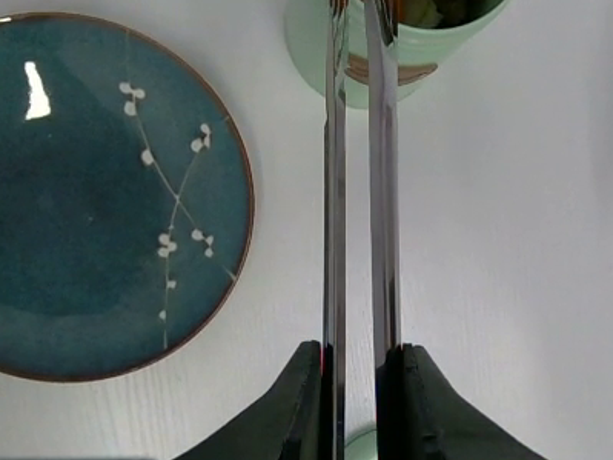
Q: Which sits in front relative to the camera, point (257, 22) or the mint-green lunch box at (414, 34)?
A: The mint-green lunch box at (414, 34).
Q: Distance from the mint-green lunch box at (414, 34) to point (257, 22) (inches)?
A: 6.7in.
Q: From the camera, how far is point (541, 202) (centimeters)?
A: 42.4cm.
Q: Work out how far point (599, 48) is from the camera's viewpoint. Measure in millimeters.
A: 429mm.
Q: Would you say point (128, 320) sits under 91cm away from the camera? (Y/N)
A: Y.
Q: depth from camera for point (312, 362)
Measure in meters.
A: 0.125m.
